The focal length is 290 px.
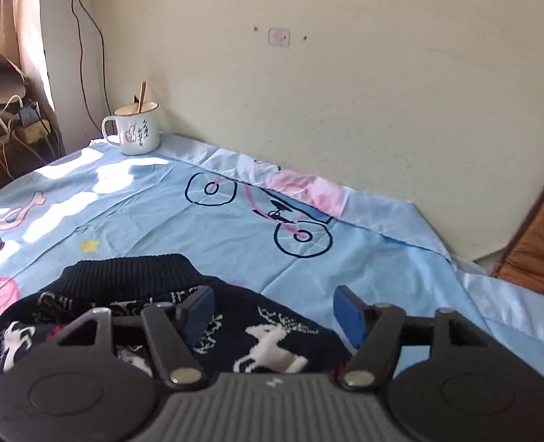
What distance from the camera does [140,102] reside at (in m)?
0.514

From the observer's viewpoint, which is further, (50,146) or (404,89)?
(50,146)

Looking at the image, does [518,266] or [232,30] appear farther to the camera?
[232,30]

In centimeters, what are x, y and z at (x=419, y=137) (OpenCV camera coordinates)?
(16.8, -9.5, 29.4)

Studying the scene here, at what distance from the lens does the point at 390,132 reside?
1.029 ft

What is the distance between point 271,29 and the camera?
1.060 feet

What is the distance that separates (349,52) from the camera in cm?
28.9

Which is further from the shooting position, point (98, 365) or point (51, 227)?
point (51, 227)

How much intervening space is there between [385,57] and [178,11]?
0.346 metres

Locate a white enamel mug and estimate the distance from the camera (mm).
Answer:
(133, 129), 472 mm

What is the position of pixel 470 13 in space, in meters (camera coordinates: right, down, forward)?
(0.196, -0.206, 0.182)

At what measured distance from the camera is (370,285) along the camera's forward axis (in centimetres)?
28.1

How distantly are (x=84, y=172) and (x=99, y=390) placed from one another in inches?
19.37

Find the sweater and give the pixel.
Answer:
[240,323]

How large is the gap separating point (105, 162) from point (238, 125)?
263 mm

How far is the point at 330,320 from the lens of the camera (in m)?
0.247

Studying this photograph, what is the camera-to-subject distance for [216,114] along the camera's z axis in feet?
1.519

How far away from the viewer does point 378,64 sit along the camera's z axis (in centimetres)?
27.7

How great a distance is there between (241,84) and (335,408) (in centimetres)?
43.2
